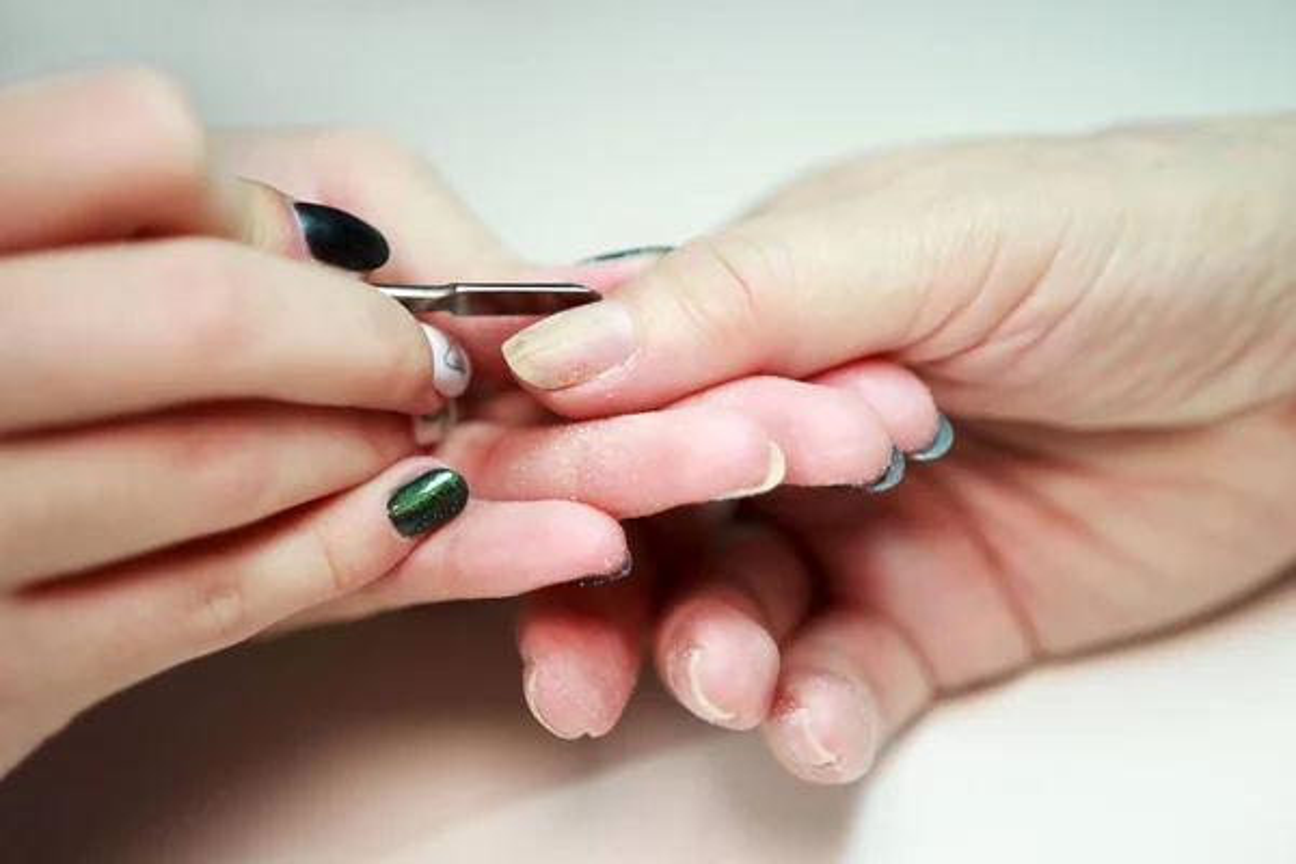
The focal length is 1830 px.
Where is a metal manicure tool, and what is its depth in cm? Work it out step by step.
Pixel: (491, 299)
Endpoints: (374, 286), (601, 297)
Apparent span = sqrt((601 - 374)**2 + (297 - 286)**2) = 227 px
Physical span ~ 2.7 cm
Depth = focal length * physical span / apparent span = 1830 * 2.7 / 227 = 21.8 cm
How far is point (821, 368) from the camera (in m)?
0.219
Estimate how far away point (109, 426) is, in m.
0.181
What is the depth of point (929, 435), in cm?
21.5
